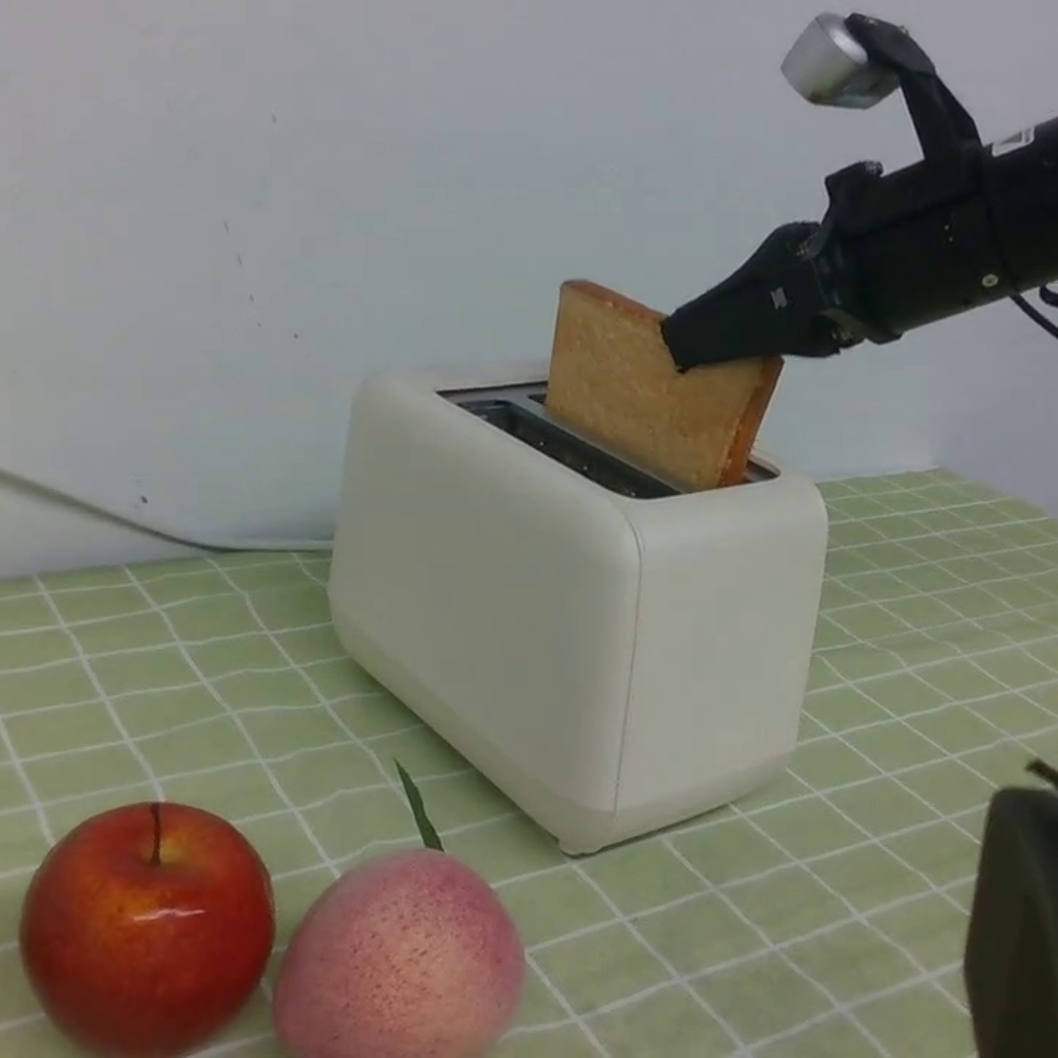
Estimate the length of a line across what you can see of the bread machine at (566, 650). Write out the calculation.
Physical span ~ 17.0 cm
Endpoints: (545, 830), (592, 444)
Apparent span = sqrt((592 - 545)**2 + (830 - 444)**2) = 389 px
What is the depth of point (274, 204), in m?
0.76
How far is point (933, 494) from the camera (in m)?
1.13
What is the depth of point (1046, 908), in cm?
9.5
